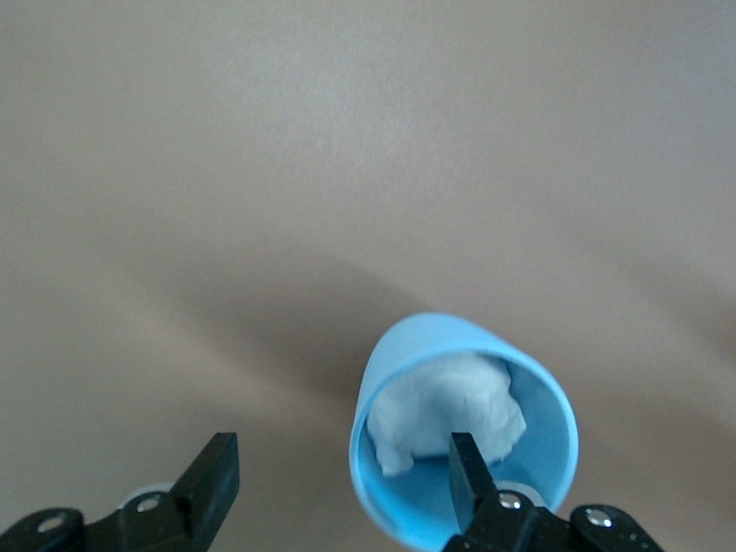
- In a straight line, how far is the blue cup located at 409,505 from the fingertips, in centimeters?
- roughly 4.0 cm
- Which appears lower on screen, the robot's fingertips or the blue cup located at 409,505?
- the blue cup located at 409,505
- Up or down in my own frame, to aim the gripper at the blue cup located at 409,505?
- down
